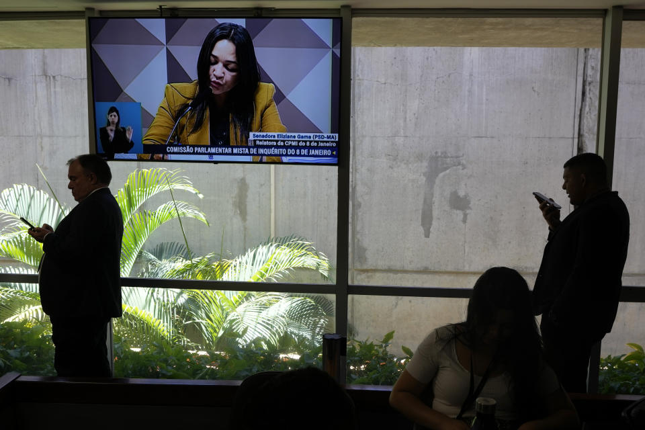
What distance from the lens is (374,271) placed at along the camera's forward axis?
3734 mm

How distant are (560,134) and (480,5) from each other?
1.00m

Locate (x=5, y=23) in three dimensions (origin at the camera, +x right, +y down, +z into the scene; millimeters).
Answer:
(-2161, -1301, 3678)

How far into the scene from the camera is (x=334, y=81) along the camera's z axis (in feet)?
11.0

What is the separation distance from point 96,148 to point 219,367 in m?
1.66

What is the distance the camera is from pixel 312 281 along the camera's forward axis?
144 inches

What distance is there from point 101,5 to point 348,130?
1.75 m

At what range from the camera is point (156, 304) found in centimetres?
374

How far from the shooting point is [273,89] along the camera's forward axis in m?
3.39

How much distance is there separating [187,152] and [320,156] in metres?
0.85

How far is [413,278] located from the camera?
3697 mm

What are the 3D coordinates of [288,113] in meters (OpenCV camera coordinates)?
(-0.21, -0.64, 3.39)

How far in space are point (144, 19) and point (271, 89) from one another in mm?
912

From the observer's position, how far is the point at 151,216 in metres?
3.80

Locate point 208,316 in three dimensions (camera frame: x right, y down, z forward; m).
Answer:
(-0.78, 0.70, 3.72)

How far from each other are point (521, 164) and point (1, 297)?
3783 millimetres

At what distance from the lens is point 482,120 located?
362cm

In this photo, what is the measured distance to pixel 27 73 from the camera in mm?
3783
